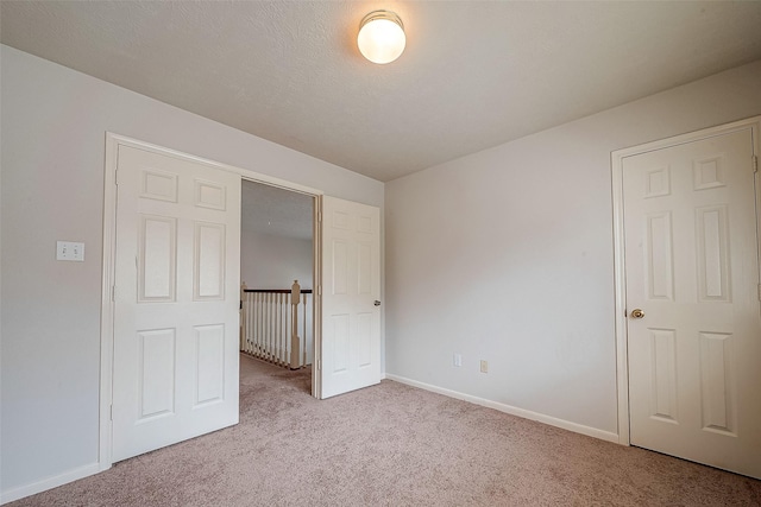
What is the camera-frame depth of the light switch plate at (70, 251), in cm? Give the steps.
Edge pixels: (56, 251), (85, 251)
True size parallel to the image plane ≈ 17.0 cm
Apparent size = 85 - 56 = 29 px
Focal length ≈ 330 px
Depth = focal length * true size / apparent size = 330 * 17.0 / 29 = 193.4 cm
